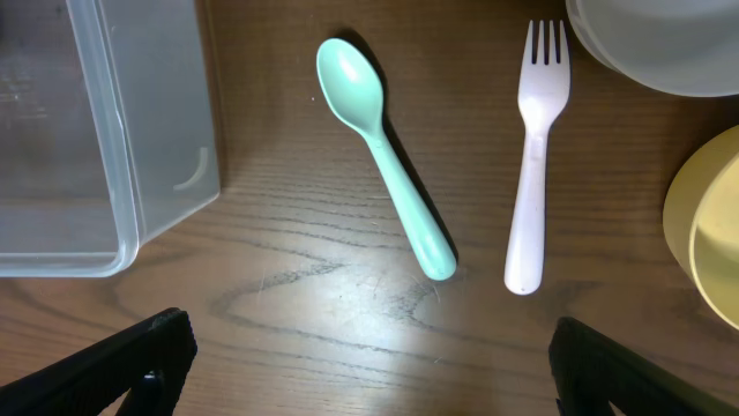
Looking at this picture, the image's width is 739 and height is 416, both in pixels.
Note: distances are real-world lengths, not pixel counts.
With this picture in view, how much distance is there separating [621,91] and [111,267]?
266 mm

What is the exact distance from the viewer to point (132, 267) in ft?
0.939

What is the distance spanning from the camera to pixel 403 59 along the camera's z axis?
8.46 inches

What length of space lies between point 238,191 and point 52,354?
246 mm

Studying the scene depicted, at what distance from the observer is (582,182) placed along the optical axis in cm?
21.6

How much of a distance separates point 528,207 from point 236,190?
0.187 metres

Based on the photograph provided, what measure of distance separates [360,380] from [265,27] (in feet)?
0.822

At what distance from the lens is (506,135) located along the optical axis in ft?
0.711

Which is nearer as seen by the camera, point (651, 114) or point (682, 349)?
point (651, 114)

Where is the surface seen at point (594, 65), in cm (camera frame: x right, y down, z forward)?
(12.3, -7.6, 20.0)

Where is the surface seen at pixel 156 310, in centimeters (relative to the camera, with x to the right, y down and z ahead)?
(-16.5, 8.2, 29.4)

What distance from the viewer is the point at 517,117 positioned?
21.3cm

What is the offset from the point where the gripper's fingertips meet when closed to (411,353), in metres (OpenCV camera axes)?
(0.033, 0.069, 0.171)

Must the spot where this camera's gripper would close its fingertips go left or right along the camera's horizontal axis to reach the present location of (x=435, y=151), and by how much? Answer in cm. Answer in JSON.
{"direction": "right", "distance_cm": 4.2}

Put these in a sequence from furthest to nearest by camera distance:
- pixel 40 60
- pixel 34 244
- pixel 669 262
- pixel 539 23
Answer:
pixel 34 244 > pixel 40 60 > pixel 669 262 > pixel 539 23

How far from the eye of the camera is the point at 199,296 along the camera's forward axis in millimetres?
283

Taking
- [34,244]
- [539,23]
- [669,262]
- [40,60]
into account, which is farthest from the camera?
[34,244]

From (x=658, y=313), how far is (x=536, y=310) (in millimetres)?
72

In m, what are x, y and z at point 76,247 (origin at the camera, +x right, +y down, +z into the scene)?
(-0.225, 0.032, 0.289)

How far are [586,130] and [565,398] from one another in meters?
0.168

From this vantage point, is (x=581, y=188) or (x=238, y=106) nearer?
(x=581, y=188)

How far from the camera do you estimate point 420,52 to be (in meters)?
0.212

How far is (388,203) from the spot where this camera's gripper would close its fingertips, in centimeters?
15.0

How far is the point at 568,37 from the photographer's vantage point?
198mm

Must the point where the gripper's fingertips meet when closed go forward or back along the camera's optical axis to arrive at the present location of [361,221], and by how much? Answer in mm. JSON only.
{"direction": "forward", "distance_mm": 151}

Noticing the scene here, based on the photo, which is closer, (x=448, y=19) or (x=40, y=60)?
(x=448, y=19)

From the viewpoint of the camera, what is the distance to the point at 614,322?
235mm
